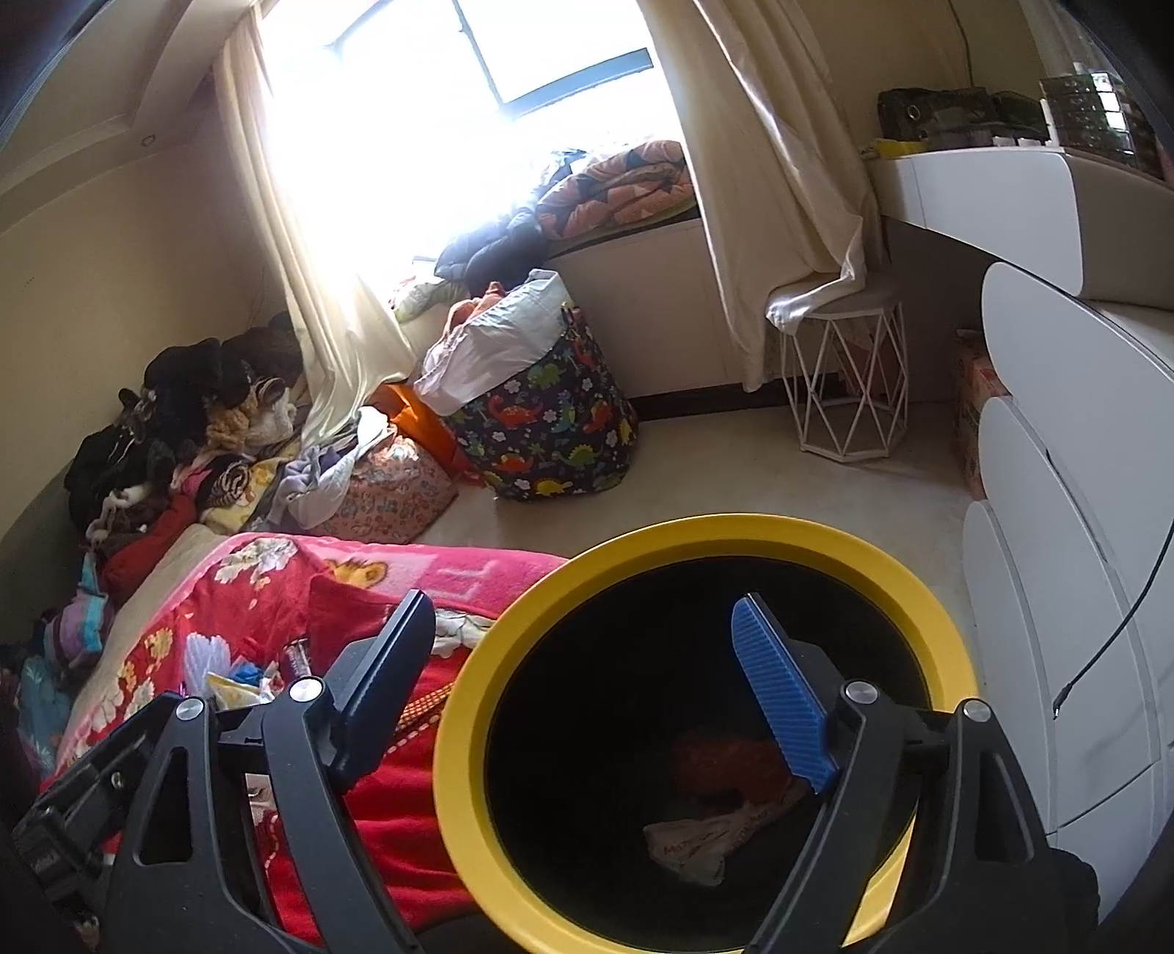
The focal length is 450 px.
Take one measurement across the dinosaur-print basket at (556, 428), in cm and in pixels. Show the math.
Actual span ≈ 49.8 cm
Edges: (492, 486), (612, 376)
Span in the image = √((612 - 492)² + (486 - 376)²) = 163 px
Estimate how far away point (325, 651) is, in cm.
32.5
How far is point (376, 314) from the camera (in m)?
1.56
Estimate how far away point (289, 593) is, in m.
0.40
